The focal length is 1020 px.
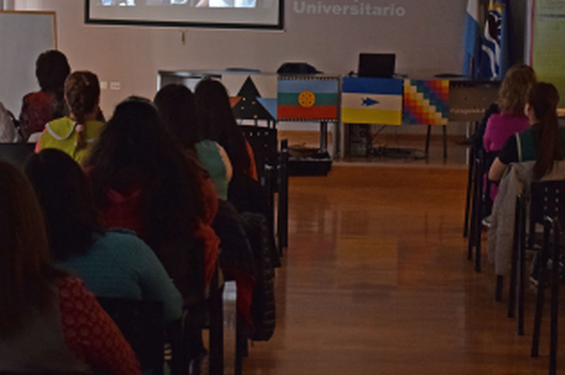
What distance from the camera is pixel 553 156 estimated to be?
5103 mm

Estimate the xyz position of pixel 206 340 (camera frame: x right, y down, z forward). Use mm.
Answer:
(-357, 716, 4835)

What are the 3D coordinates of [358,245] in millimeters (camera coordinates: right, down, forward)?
(526, 400, 7064)

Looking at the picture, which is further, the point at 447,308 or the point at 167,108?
the point at 447,308

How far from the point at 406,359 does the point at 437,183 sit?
202 inches

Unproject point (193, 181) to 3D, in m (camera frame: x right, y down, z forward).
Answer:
(-0.28, -0.02, 3.18)

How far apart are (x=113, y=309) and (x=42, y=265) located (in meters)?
0.38

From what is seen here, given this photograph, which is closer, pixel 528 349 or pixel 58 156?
pixel 58 156

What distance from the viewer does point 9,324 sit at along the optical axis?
2032 mm

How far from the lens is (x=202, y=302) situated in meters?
3.39

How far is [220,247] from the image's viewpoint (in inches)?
146

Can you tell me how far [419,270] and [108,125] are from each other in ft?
11.8

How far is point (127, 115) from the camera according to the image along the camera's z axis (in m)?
3.12

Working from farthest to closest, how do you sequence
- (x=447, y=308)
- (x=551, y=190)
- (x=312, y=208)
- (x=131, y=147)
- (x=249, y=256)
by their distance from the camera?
(x=312, y=208) → (x=447, y=308) → (x=551, y=190) → (x=249, y=256) → (x=131, y=147)

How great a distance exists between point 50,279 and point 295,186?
24.4ft

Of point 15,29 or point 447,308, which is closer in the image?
point 447,308

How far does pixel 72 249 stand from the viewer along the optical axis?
8.03 feet

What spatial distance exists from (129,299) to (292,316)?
2916 mm

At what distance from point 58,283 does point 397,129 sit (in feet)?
37.0

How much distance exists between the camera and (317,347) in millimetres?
4800

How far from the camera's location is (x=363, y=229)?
7.61 m

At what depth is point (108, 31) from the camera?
13.4 meters

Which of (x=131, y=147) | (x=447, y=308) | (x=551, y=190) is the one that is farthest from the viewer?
(x=447, y=308)
